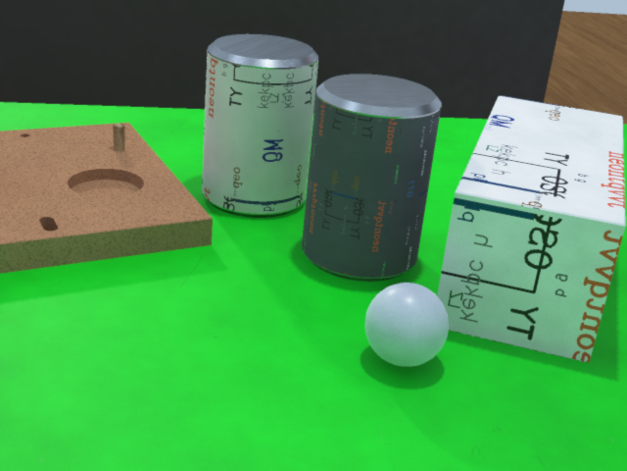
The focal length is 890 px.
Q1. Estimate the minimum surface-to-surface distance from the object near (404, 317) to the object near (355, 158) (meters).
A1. Approx. 0.059 metres

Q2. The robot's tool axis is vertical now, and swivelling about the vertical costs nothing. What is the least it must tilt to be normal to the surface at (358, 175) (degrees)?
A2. Approx. 90 deg

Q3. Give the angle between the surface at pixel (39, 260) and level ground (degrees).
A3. Approx. 90 deg

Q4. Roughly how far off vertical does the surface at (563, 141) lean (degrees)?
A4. Approx. 90 deg

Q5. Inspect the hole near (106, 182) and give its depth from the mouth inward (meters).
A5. Approx. 0.008 metres

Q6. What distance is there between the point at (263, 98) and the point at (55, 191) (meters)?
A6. Approx. 0.146 metres

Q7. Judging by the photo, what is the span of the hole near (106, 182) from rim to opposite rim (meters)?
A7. Approx. 0.050 metres

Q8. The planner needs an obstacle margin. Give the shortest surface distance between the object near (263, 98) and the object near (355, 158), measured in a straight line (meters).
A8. Approx. 0.033 metres

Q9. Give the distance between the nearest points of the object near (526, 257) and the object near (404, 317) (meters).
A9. Approx. 0.020 metres

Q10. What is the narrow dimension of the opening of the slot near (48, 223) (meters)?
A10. Approx. 0.008 metres

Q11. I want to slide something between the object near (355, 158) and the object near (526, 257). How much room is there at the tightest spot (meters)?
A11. Approx. 0.023 metres

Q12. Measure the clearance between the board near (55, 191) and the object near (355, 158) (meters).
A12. Approx. 0.057 metres

